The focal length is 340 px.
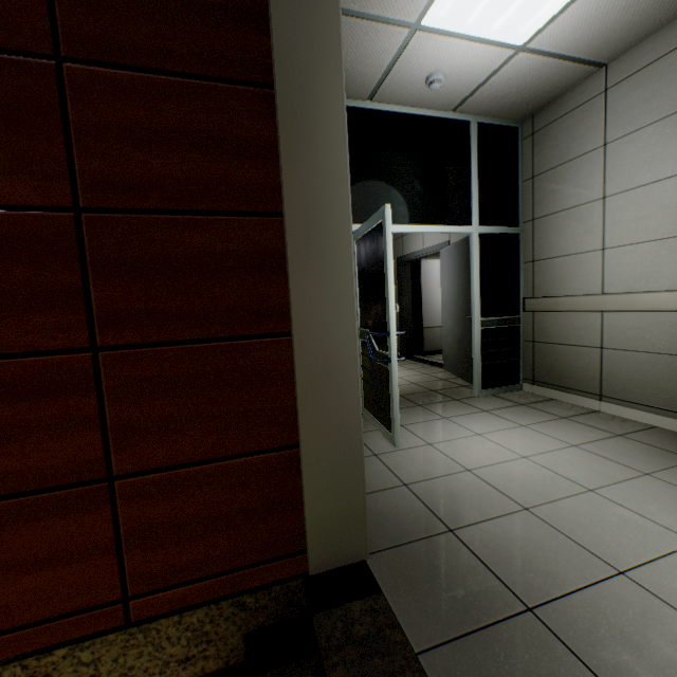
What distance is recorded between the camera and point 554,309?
3812 mm

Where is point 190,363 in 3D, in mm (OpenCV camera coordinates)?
(-590, 99, 1354)

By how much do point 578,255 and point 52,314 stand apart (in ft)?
14.2

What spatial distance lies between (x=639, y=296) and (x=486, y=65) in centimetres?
248

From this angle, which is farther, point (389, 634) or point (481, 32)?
point (481, 32)

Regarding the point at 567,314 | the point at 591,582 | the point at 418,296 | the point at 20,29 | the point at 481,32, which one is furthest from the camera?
the point at 418,296

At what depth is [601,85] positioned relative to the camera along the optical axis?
3207mm

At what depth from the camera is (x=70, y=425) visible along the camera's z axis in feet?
4.09

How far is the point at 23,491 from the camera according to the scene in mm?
1220

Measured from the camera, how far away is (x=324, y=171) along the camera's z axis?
4.68 feet

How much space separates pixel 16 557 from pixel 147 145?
1581 mm

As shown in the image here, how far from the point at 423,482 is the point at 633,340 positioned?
2.50m

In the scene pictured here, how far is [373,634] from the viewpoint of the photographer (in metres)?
1.25

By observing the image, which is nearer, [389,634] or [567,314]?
[389,634]

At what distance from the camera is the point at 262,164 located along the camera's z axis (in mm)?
1380

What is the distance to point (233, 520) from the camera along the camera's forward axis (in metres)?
1.45

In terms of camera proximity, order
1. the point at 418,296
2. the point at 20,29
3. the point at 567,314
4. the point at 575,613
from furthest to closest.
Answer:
the point at 418,296 → the point at 567,314 → the point at 575,613 → the point at 20,29

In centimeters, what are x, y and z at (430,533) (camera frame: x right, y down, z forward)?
(48, 102, 177)

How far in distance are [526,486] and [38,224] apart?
2792 millimetres

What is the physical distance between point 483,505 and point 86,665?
77.5 inches

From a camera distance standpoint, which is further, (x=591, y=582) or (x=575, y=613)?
(x=591, y=582)

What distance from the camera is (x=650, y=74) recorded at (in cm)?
284

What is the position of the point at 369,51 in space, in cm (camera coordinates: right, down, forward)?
(26, -237, 280)
